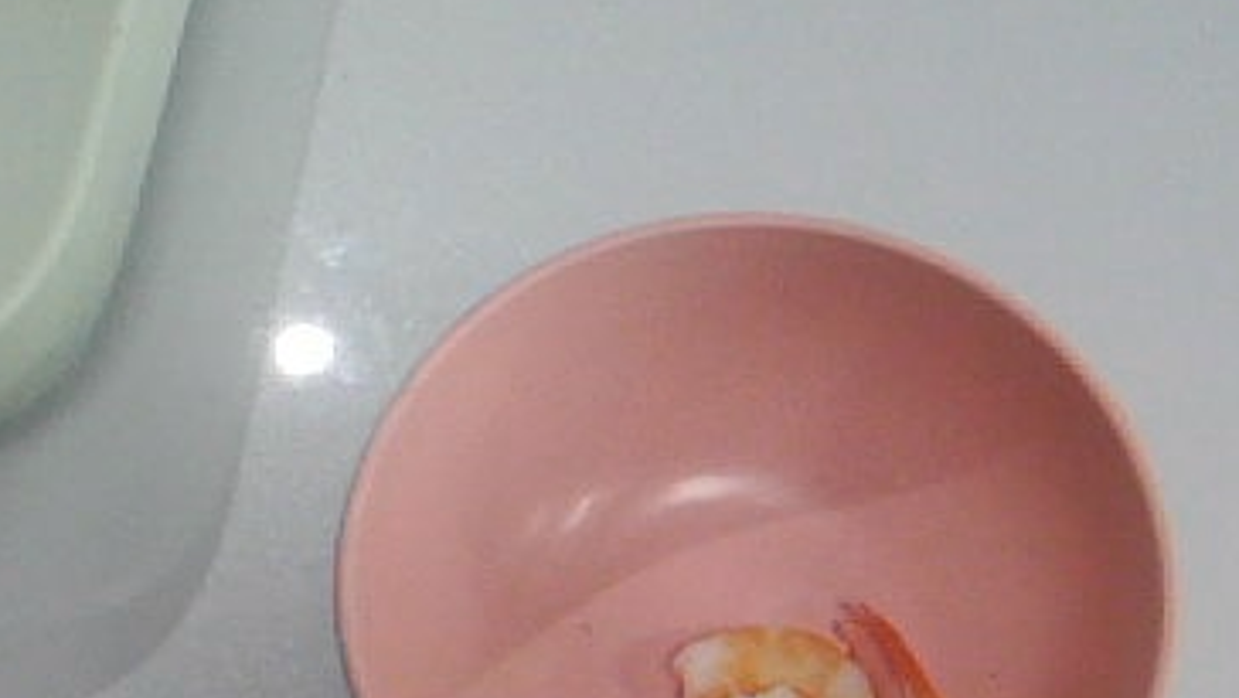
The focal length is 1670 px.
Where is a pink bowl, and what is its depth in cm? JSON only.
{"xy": [713, 423], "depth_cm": 32.1}
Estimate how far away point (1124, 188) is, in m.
0.367
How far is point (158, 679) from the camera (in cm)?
33.3
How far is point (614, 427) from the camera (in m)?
0.317
